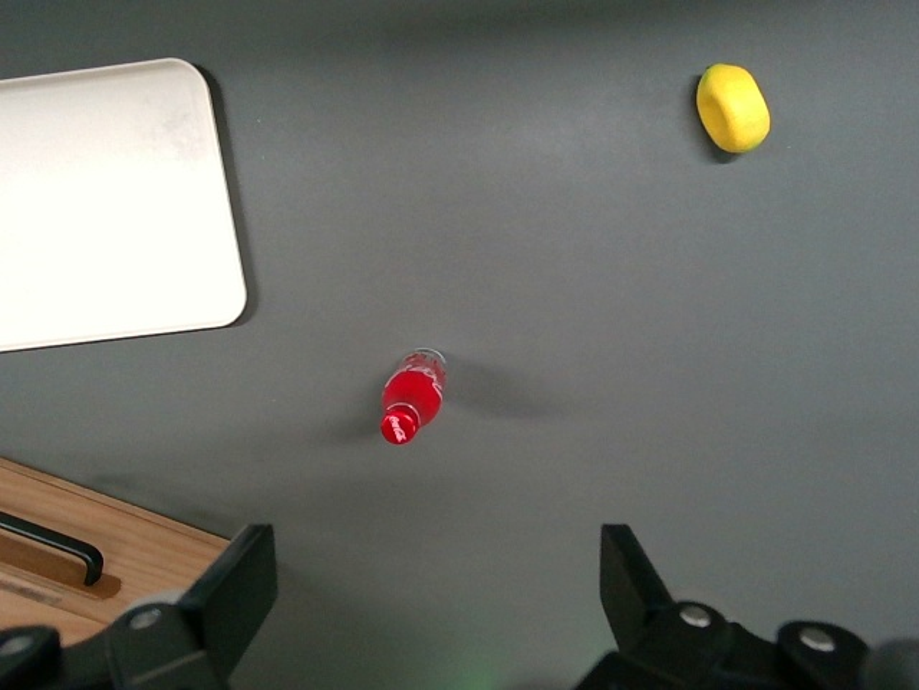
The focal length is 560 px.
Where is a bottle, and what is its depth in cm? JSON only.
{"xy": [412, 391], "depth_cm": 47.4}
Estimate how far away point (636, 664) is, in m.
0.078
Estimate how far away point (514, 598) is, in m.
0.656
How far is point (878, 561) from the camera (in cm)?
63.6
